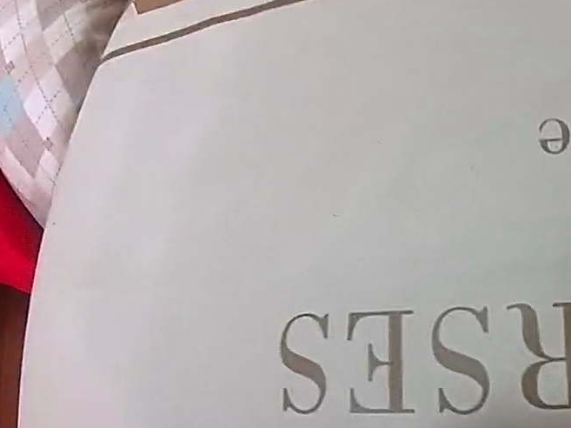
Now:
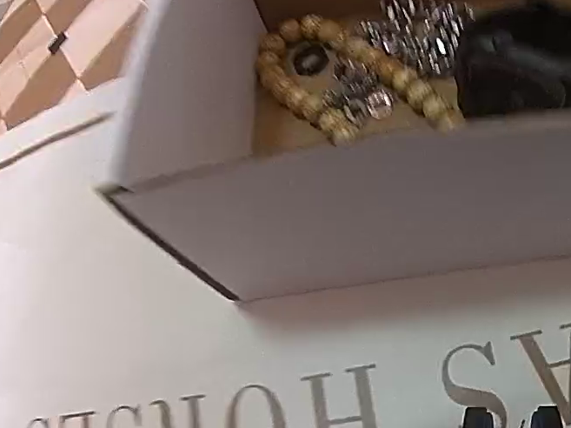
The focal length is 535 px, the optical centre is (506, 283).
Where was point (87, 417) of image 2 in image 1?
[398, 317]
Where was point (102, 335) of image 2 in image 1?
[429, 219]
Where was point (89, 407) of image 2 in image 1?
[402, 305]
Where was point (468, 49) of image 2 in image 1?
out of view
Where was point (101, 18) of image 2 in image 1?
out of view
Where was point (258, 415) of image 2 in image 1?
out of view
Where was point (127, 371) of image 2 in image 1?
[471, 266]
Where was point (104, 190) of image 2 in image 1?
out of view
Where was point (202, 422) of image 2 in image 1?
out of view
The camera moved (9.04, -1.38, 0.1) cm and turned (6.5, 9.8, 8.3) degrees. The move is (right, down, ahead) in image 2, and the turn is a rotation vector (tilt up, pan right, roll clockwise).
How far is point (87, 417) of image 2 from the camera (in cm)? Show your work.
Same point in image 1: (398, 317)
Lens distortion: too large to triangulate
Depth by eye ≈ 13.4 cm
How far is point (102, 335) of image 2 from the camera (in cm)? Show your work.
Same point in image 1: (429, 219)
Lens distortion: too large to triangulate
Depth by eye ≈ 14.4 cm
